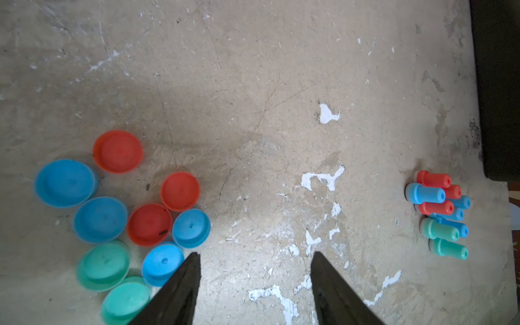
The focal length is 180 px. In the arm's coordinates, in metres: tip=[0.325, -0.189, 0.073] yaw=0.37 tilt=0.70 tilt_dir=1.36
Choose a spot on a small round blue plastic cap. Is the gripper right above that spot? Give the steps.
Small round blue plastic cap: pixel (65, 184)
Going straight down, the gripper lands at: (227, 232)
Gap right in the picture ≈ -0.099 m
Gap up in the picture ≈ 0.038 m
Picture right, in the arm's axes = (cos(yaw), sin(yaw)) = (cos(0.37), sin(0.37)) = (0.932, 0.362)
Picture up, in the arm's axes = (-sin(yaw), cos(yaw)) = (-0.362, 0.932)
Move = gap right × picture right + gap up × picture up = -0.099 × (0.932, 0.362) + 0.038 × (-0.362, 0.932) = (-0.106, 0.000) m
Target = tip + move = (0.325, -0.189) + (-0.106, 0.000) = (0.219, -0.189) m
Length of the move = √((-0.106)² + 0.000²) = 0.106 m
Lined up (within 0.02 m)? 0.106 ≥ 0.02, so no
